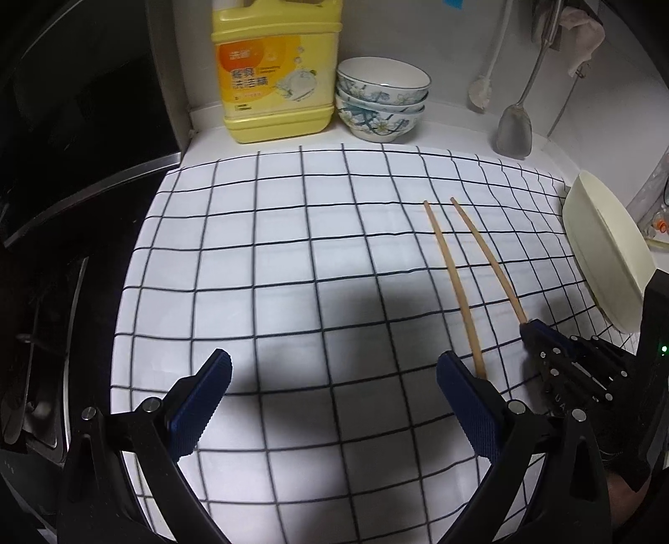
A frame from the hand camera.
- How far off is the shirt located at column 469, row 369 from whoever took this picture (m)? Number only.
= no shirt in view
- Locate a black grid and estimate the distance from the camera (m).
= column 292, row 268, 0.198 meters
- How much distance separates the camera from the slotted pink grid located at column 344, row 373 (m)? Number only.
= not in frame
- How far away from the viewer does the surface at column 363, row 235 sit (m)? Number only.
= 0.218
